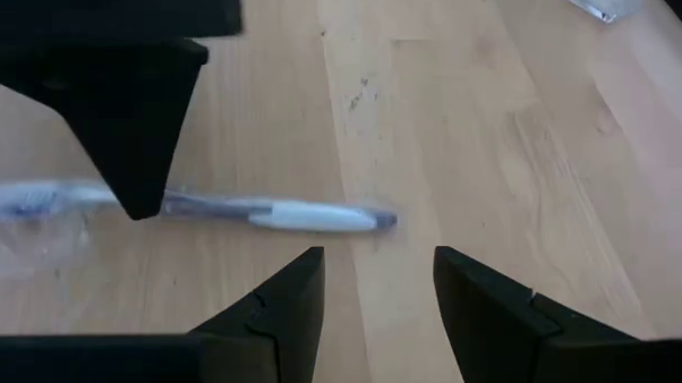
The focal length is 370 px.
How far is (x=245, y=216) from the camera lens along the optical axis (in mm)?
180

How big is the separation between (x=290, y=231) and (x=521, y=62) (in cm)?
20.4

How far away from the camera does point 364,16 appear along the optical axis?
26.4cm

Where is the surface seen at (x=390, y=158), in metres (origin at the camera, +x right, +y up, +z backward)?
(0.028, 0.019, -0.206)

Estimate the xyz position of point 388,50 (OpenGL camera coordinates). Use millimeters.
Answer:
(32, 96, -249)

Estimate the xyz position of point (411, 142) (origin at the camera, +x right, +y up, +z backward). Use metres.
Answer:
(0.041, 0.029, -0.213)

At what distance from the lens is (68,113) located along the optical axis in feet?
0.380

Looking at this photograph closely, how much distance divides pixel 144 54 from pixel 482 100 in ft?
0.635

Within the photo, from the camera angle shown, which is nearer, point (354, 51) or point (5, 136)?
point (5, 136)

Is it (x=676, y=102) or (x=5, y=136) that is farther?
(x=676, y=102)

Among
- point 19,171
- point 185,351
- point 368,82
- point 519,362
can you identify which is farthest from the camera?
point 368,82

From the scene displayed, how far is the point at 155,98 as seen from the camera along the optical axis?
130 millimetres

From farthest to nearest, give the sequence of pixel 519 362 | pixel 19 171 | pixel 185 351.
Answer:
1. pixel 19 171
2. pixel 519 362
3. pixel 185 351

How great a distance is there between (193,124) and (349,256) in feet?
0.375

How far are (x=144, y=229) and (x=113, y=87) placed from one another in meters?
0.076

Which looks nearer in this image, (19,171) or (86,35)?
(86,35)

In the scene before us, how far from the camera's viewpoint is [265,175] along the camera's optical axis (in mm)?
193

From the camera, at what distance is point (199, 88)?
0.712 feet

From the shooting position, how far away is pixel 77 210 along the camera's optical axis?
174mm

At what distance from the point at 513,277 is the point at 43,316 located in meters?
0.211

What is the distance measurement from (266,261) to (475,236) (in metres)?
0.106

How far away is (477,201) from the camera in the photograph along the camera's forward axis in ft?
0.651

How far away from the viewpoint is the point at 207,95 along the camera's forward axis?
0.706 feet
